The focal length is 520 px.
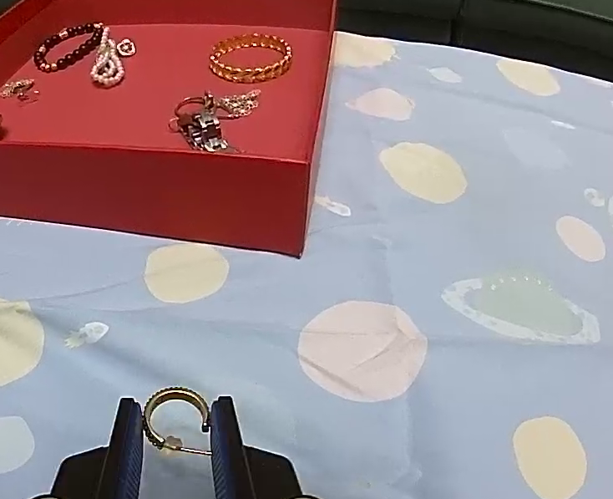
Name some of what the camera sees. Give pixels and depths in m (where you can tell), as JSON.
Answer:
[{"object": "gold bangle", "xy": [250, 57]}, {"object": "dark bead bracelet", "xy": [69, 46]}, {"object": "red tray", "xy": [90, 188], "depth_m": 0.202}]

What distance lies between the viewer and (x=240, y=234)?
211 millimetres

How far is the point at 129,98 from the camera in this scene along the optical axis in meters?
0.30

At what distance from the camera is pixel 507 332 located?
0.20 metres

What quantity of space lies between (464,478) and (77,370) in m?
0.14

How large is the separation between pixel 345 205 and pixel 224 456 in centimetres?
16.0

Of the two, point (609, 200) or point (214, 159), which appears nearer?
point (214, 159)

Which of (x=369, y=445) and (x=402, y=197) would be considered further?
(x=402, y=197)

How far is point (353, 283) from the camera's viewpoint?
20.8 cm

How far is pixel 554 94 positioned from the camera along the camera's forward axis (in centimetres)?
33.7

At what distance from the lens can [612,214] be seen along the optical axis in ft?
0.83

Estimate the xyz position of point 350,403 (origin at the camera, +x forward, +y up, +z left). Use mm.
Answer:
(172, -52, -17)

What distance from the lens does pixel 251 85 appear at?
0.31m

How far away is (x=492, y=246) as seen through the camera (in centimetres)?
22.8

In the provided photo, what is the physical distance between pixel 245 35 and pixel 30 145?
0.21 m

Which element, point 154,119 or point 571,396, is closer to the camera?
point 571,396

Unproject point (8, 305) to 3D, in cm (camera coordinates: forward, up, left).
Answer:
(18.4, -2.2, 12.1)

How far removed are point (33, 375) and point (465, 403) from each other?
0.523ft
